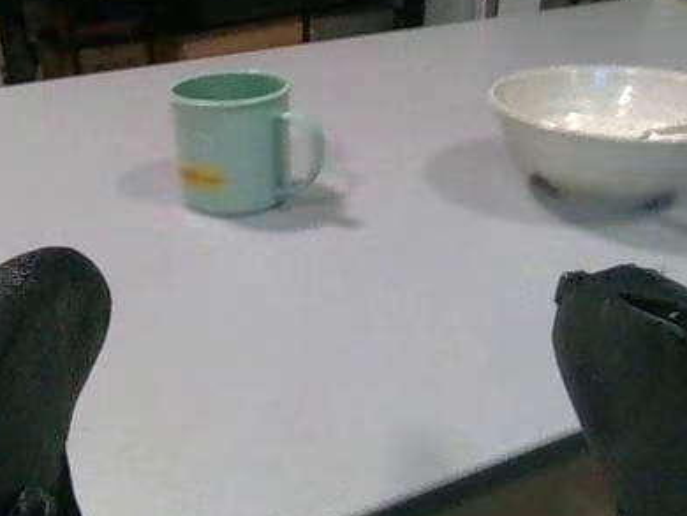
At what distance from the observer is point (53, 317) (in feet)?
0.260

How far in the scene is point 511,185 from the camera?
0.478 metres

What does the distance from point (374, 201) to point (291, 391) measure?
0.187 meters

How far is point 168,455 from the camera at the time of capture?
0.270 metres

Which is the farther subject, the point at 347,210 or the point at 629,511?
the point at 347,210

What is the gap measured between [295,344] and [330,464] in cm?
7.5

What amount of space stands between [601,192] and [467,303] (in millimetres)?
125

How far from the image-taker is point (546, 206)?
0.452m

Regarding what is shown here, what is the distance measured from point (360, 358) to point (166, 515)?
111 mm

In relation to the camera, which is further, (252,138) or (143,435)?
(252,138)

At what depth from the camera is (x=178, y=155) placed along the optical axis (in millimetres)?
425

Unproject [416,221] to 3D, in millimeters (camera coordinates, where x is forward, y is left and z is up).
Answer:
(438, -43, 22)

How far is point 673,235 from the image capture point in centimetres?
42.3

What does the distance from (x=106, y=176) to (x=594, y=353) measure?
457 millimetres

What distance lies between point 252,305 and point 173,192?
0.490 feet

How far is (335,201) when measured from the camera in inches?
18.14

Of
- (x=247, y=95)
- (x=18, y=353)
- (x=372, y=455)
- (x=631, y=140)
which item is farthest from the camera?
(x=247, y=95)

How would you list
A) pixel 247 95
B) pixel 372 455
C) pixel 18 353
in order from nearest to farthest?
pixel 18 353 → pixel 372 455 → pixel 247 95

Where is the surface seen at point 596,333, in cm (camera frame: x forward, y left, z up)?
(9.3, -3.1, -0.9)

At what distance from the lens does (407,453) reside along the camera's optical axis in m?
0.273

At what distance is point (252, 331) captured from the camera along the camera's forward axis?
1.111ft

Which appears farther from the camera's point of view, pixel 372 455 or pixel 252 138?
pixel 252 138

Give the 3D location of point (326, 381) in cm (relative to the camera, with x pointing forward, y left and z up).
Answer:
(30.9, 0.8, -5.2)
